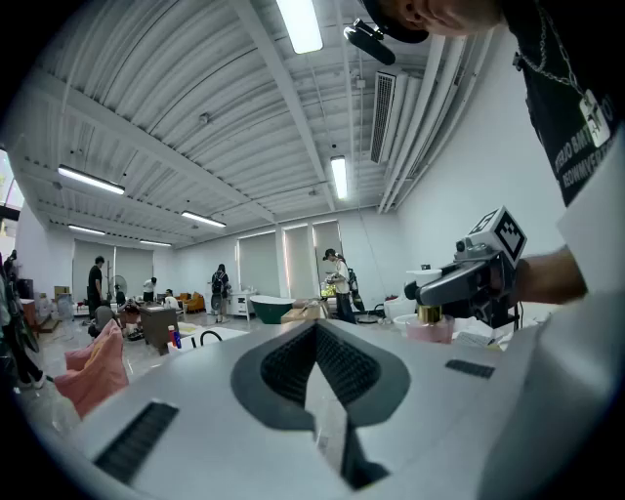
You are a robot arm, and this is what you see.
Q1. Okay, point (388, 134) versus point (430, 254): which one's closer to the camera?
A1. point (388, 134)

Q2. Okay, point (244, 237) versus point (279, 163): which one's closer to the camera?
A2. point (279, 163)

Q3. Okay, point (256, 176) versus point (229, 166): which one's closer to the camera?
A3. point (229, 166)

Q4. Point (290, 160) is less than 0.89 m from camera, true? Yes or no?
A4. no

